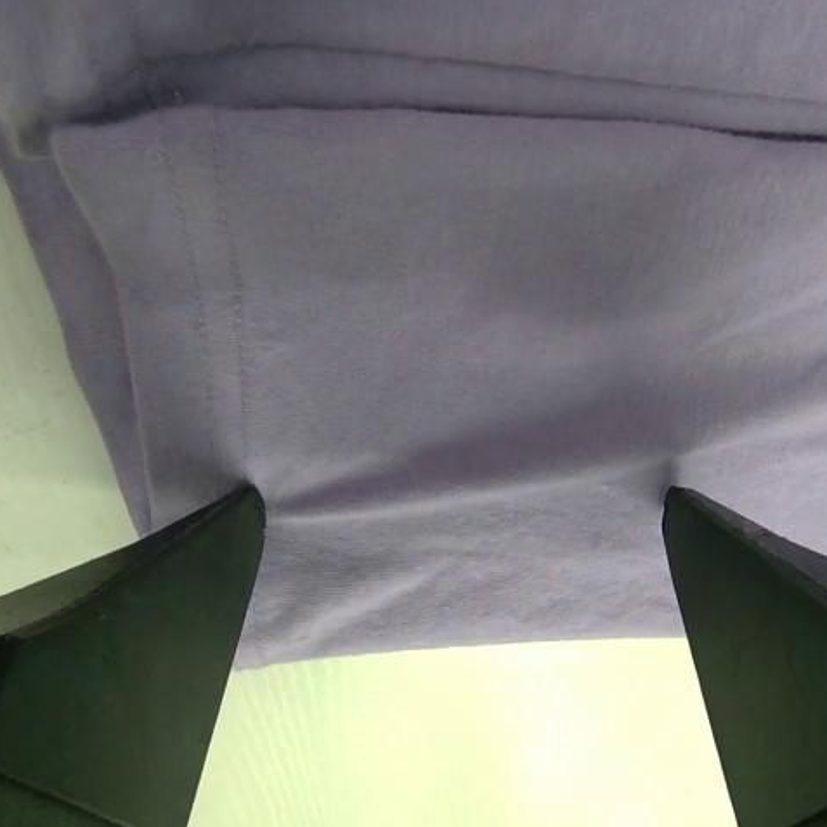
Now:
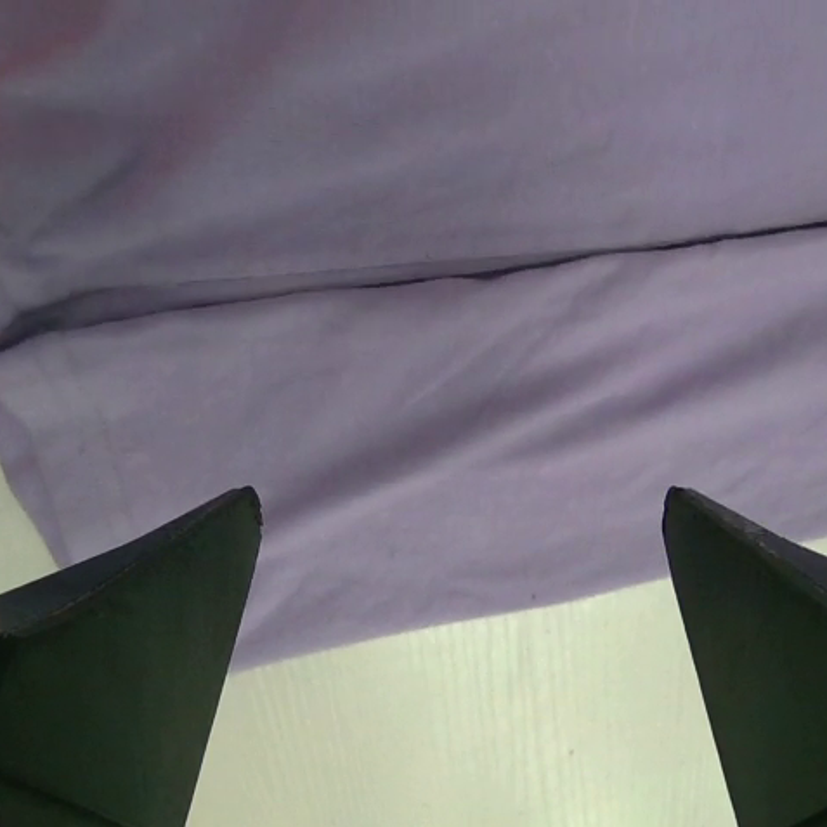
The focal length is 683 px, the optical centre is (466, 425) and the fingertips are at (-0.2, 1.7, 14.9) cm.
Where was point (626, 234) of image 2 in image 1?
out of view
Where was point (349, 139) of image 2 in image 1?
out of view
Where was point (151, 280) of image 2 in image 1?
[383, 44]
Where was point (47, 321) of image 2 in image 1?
[183, 84]
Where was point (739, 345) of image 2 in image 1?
out of view
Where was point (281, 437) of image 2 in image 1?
[500, 357]
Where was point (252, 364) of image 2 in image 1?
[494, 233]
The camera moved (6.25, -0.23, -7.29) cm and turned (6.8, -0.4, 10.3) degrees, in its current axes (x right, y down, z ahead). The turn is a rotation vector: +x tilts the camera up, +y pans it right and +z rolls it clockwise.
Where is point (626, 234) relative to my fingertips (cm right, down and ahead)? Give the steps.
Same point in image 1: out of view, so can't triangulate
Estimated depth ~ 18.9 cm
Right of the camera = (x - centre x) * depth / focal length = (626 - 466) * 18.9 / 683 = 4.4 cm
Down from the camera = (y - centre y) * depth / focal length = (234 - 425) * 18.9 / 683 = -5.3 cm
From the fingertips = (right, down, depth) - fingertips = (4.4, -5.3, 18.9) - (-0.2, 1.7, 14.9) = (4.6, -7.0, 4.0) cm
Is that point where the fingertips would close? no
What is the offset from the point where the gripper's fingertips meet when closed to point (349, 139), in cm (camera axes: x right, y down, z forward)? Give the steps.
Same point in image 1: out of view, so can't triangulate
Estimated depth ~ 16.7 cm
Right of the camera = (x - centre x) * depth / focal length = (349 - 466) * 16.7 / 683 = -2.9 cm
Down from the camera = (y - centre y) * depth / focal length = (139 - 425) * 16.7 / 683 = -7.0 cm
From the fingertips = (right, down, depth) - fingertips = (-2.9, -7.0, 16.7) - (-0.2, 1.7, 14.9) = (-2.7, -8.7, 1.8) cm
Is that point where the fingertips would close? no
